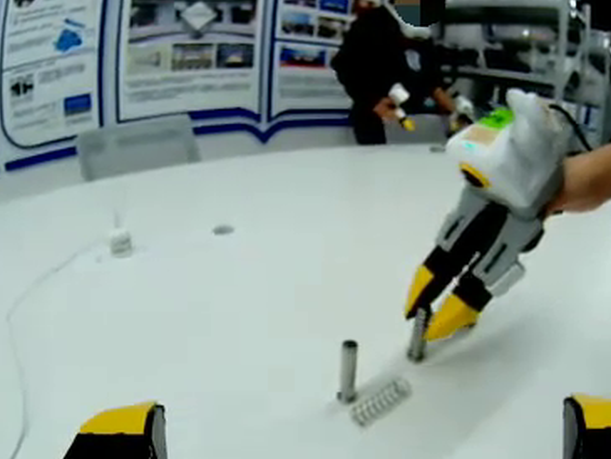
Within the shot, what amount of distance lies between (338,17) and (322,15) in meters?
0.15

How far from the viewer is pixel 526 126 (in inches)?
7.26

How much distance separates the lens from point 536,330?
12.52 inches

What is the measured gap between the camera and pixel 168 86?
6.317 feet

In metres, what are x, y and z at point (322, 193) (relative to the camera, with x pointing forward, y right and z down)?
(0.776, 0.036, -0.079)

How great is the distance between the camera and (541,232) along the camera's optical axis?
22.2 centimetres

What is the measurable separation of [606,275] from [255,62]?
2253 mm

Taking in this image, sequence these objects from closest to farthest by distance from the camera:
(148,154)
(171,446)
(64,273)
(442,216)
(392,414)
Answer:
(171,446) → (392,414) → (64,273) → (442,216) → (148,154)

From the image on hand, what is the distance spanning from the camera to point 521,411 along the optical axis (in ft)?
0.73

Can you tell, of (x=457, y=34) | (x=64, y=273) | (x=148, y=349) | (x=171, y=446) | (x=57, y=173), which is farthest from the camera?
(x=457, y=34)

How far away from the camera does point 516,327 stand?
32.8 centimetres

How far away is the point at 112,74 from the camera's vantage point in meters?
1.71

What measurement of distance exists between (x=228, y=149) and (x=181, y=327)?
2.09 m

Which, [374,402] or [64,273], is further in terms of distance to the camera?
[64,273]

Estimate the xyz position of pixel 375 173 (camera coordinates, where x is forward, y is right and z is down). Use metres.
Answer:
(0.960, 0.192, -0.156)

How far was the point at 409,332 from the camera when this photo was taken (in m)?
0.33

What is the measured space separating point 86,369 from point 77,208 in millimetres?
559

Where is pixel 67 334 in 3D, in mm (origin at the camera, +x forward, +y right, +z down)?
(317, -268, 110)

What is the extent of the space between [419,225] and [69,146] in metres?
2.02

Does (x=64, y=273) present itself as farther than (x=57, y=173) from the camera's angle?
No

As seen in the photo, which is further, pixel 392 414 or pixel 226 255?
pixel 226 255

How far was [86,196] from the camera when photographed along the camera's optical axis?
77.8 centimetres

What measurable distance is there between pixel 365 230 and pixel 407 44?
1.28 m
